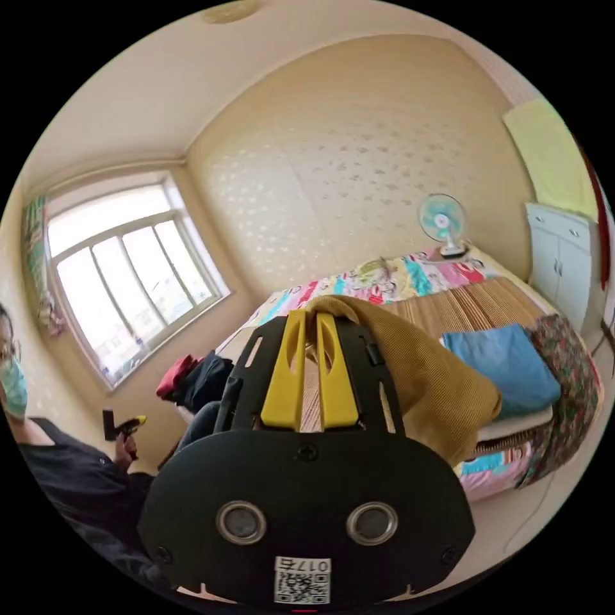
- How far away does the point at (x=224, y=351) sit from the point where this was shot? Answer in a sentence.
- I'd estimate 1.47 m.
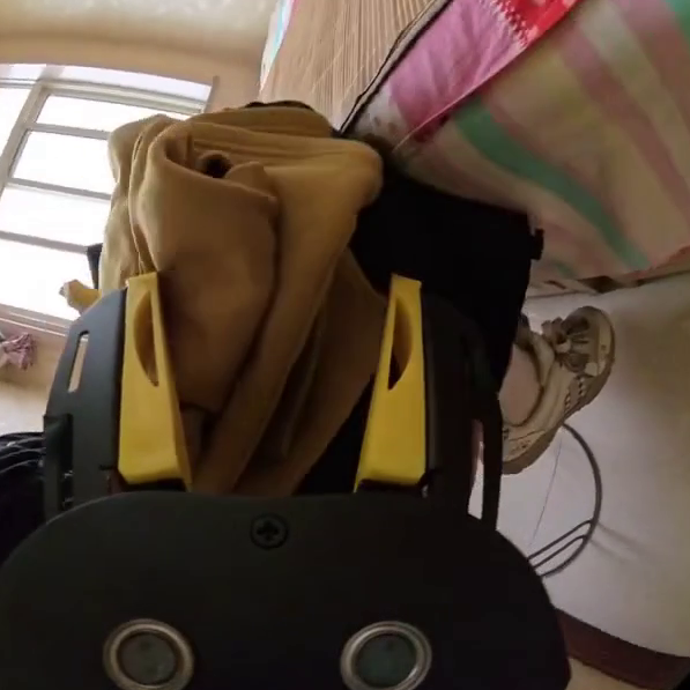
- How far away does the point at (x=102, y=73) sit from the point where this was shot? Answer in a sentence.
- I'd estimate 1.28 m.
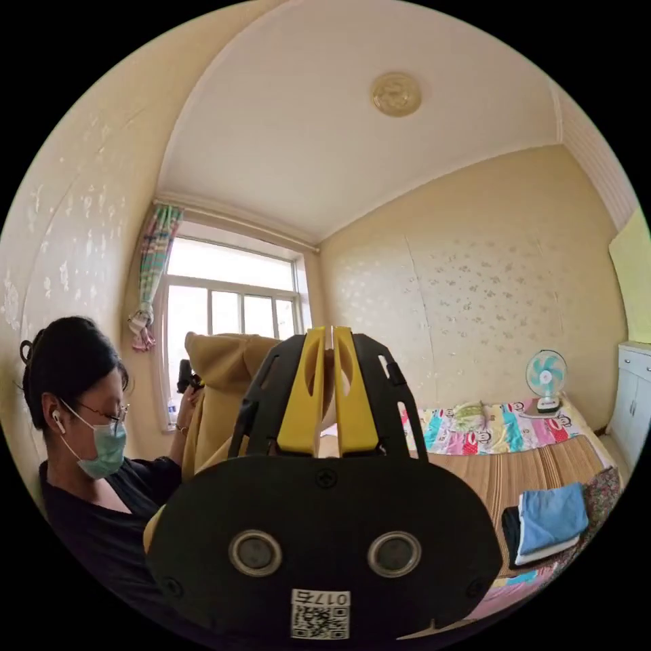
- How far away does the point at (x=486, y=376) sit from the point where this was shot? Answer in a sentence.
- I'd estimate 1.44 m.
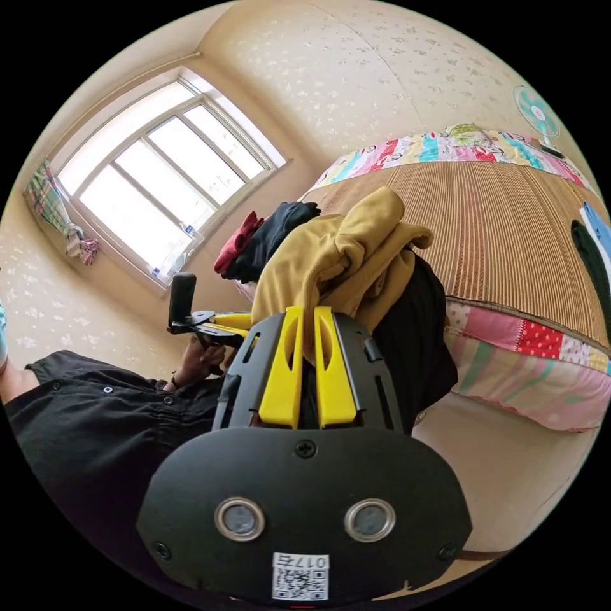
- How far away does the point at (x=428, y=181) sit from the point where this was shot? Answer in a sentence.
- I'd estimate 0.54 m.
